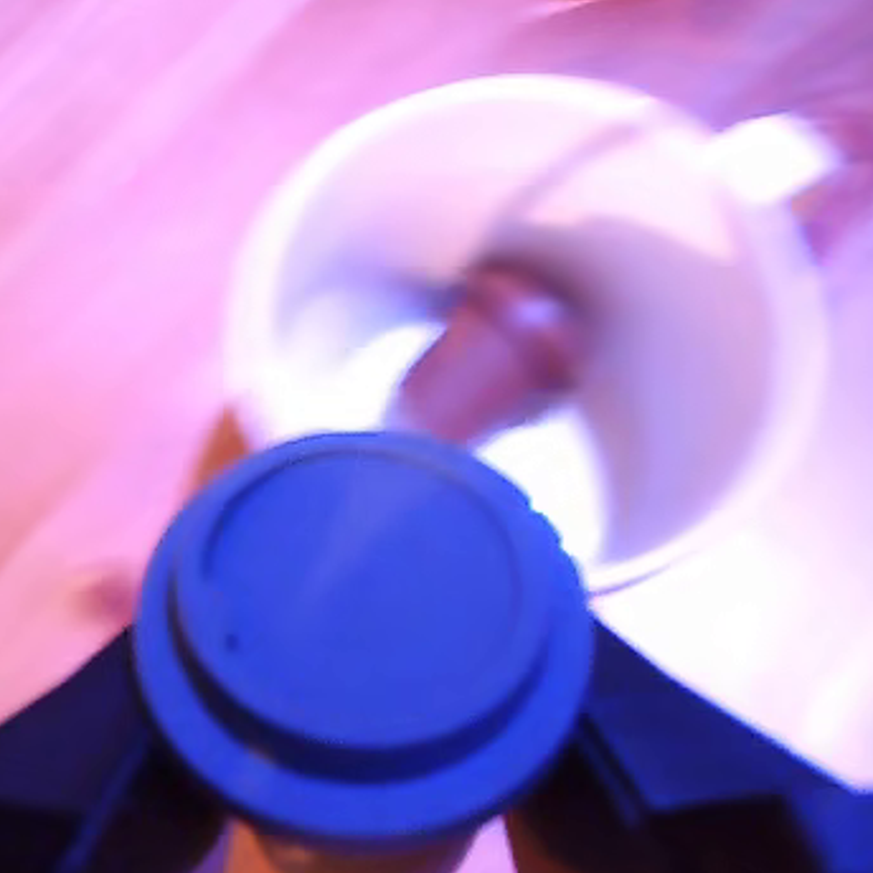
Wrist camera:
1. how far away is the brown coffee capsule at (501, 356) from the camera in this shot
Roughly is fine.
Somewhere near 22 centimeters.
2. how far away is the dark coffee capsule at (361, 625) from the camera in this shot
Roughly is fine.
Somewhere near 8 centimeters.
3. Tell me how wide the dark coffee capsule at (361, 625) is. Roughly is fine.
Somewhere near 3 centimeters.
